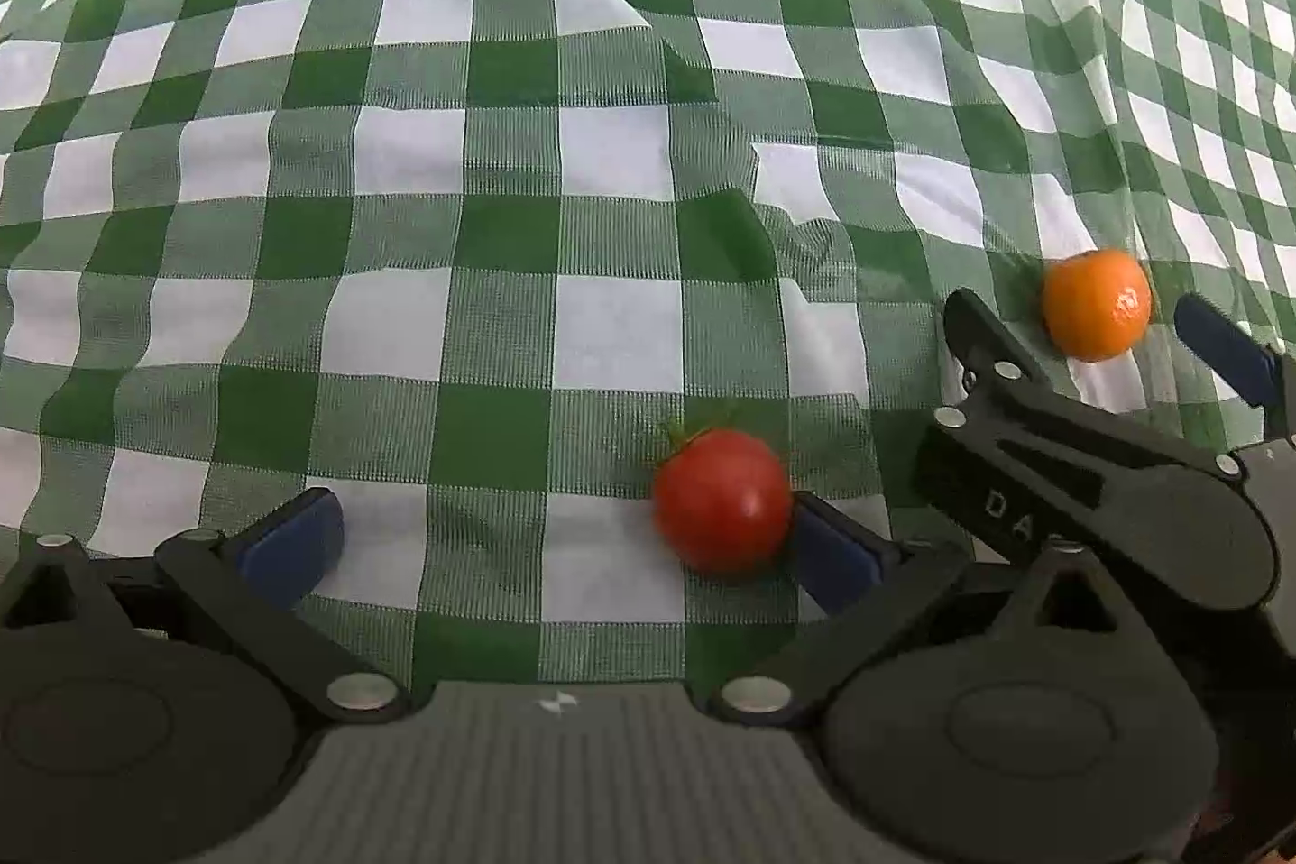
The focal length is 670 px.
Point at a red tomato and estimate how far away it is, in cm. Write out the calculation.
Pixel: (723, 494)
Opposite edges: (670, 544), (778, 461)
Apparent size = sqrt((778 - 670)**2 + (544 - 461)**2) = 136 px
Actual size ~ 2.9 cm
Distance = focal length * actual size / apparent size = 670 * 2.9 / 136 = 14.3 cm
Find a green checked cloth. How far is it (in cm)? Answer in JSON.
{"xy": [402, 120], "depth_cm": 19.2}
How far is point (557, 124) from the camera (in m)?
0.192
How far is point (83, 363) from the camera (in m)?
0.162
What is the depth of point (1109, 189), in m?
0.190
